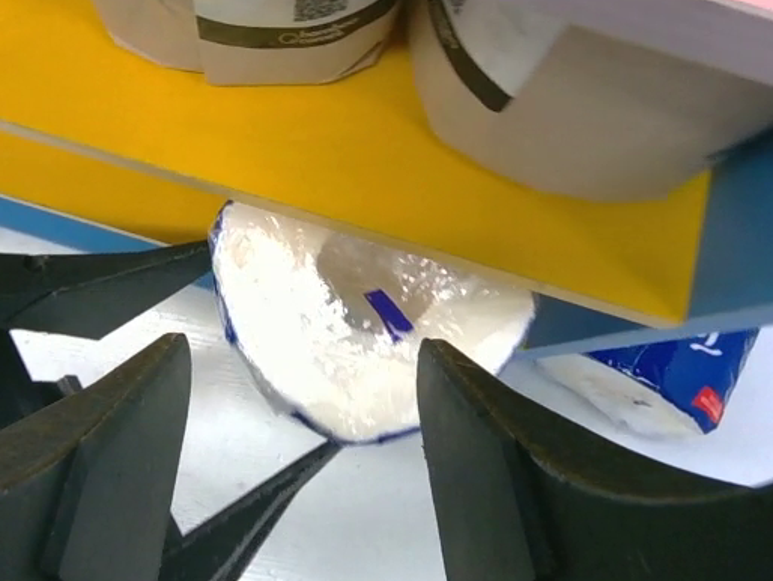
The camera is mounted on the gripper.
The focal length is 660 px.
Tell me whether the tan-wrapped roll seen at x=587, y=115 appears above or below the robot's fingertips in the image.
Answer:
Above.
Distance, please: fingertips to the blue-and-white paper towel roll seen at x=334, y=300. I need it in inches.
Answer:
Around 2.5 inches.
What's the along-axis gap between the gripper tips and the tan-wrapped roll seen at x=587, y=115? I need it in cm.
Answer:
Around 4.6 centimeters.
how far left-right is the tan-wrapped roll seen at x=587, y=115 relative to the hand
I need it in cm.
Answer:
6.9 centimeters right.
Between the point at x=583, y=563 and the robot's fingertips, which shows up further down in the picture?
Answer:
The point at x=583, y=563.
